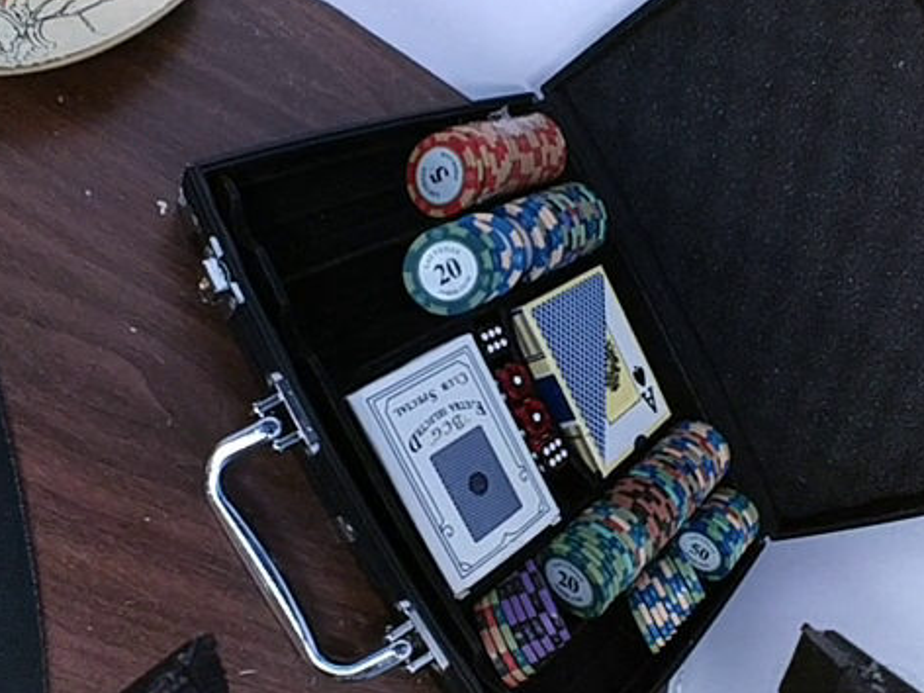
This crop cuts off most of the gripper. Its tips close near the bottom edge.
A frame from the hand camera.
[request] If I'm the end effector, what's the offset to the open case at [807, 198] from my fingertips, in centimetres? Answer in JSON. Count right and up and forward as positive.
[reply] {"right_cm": 14.3, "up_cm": 2.7, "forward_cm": 23.0}
